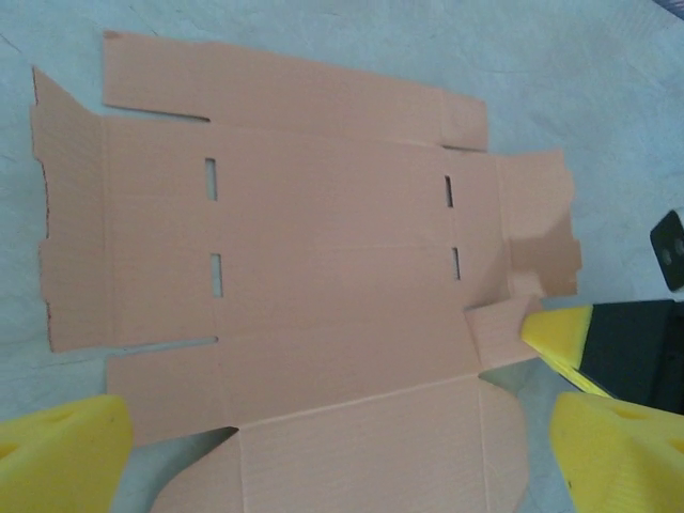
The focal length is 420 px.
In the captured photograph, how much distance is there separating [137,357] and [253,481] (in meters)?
0.076

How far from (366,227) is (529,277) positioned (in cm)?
12.9

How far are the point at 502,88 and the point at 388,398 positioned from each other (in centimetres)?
23.5

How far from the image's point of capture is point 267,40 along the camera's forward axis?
222 mm

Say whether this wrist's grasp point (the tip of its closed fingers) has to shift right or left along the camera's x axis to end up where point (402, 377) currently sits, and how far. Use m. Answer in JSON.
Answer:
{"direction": "right", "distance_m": 0.036}

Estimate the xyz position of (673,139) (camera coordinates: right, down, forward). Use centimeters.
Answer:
(34.0, -11.9, 41.8)

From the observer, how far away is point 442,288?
0.829 ft

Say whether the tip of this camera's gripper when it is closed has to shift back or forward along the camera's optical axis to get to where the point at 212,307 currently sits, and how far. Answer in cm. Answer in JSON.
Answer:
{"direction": "forward", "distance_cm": 9.7}

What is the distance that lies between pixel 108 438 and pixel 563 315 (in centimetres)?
21.9

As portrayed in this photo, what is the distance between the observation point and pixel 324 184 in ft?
0.740

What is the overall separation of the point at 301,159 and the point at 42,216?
119 millimetres

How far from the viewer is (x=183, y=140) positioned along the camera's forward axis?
0.194 m

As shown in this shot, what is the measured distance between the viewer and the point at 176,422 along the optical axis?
177 millimetres

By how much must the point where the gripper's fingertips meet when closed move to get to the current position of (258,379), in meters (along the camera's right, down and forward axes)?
(-0.037, 0.021, 0.102)

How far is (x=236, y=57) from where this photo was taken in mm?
212

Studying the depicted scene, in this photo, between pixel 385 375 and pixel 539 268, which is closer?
pixel 385 375

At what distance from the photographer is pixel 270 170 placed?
8.37 inches

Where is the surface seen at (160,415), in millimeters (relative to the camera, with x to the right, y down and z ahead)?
(-73, 66, 174)

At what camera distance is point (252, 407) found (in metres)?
0.192

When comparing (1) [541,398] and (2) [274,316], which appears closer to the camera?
(2) [274,316]

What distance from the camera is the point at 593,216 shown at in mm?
336

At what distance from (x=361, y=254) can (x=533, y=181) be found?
0.157 meters

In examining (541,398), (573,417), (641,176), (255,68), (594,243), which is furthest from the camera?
(641,176)

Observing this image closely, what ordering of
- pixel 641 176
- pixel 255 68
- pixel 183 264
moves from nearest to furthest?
pixel 183 264 → pixel 255 68 → pixel 641 176

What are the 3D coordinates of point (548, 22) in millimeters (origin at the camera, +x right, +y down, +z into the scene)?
(177, -195, 345)

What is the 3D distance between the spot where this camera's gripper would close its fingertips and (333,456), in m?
0.130

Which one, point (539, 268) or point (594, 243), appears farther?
point (594, 243)
